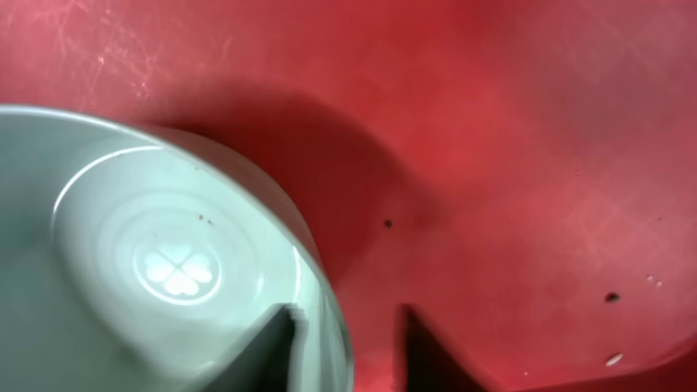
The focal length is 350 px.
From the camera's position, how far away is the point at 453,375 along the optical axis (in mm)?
59

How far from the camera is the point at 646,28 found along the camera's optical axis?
102 mm

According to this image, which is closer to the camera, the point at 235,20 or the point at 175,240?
the point at 235,20

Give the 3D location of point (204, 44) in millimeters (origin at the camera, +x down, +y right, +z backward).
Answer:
(-44, -42, -101)

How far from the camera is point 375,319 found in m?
0.14

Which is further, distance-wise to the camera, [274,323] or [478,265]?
[478,265]

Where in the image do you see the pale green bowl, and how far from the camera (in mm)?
[163,250], 122 mm

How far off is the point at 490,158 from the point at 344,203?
0.163 ft

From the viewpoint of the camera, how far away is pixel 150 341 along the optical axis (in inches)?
5.34

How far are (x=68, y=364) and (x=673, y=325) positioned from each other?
22.6cm

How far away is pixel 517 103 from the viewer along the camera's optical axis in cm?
10.8

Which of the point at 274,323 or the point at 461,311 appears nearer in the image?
the point at 274,323

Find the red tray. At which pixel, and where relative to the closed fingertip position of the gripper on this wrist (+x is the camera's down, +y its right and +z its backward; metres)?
[523,163], offset (-0.045, 0.057, -0.020)

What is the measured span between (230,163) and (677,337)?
0.596 ft

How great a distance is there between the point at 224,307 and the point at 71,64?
0.301 feet

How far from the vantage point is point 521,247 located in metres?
0.12

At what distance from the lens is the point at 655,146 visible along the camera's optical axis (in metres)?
0.11

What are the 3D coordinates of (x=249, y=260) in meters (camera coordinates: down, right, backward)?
(0.022, -0.035, -0.123)

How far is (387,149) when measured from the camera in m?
0.11
